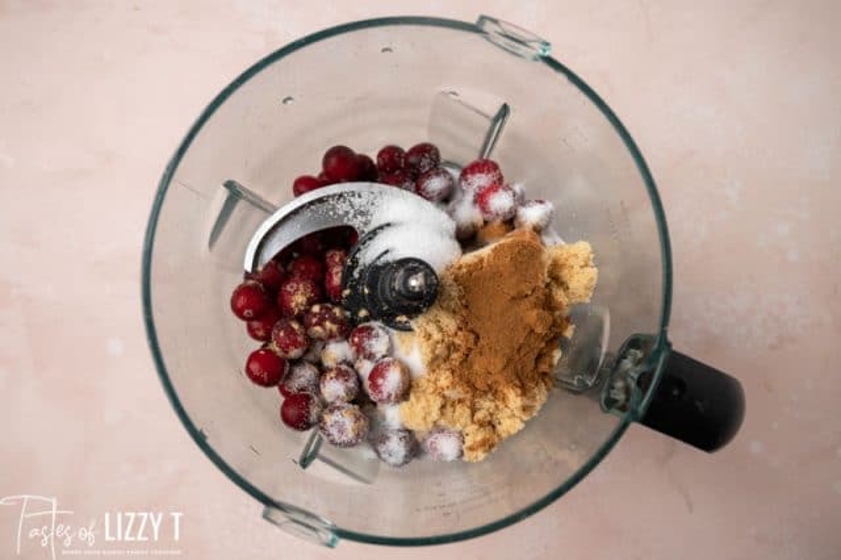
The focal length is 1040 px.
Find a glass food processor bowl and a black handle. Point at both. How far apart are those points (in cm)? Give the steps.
Glass food processor bowl: pixel (467, 124), depth ≈ 45.6 cm
Black handle: pixel (695, 404), depth ≈ 36.8 cm
Difference in the image plane ≈ 13.6 cm
Depth difference = 45.6 − 36.8 = 8.8 cm
Distance = √(difference in the image plane² + depth difference²) = √(13.6² + 8.8²) = 16.2 cm
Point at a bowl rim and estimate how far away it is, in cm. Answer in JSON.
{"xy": [154, 335], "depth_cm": 40.3}
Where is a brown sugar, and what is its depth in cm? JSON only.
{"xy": [496, 338], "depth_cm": 38.8}
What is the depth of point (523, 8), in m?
0.47
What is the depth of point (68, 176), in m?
0.48
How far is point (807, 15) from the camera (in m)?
0.48
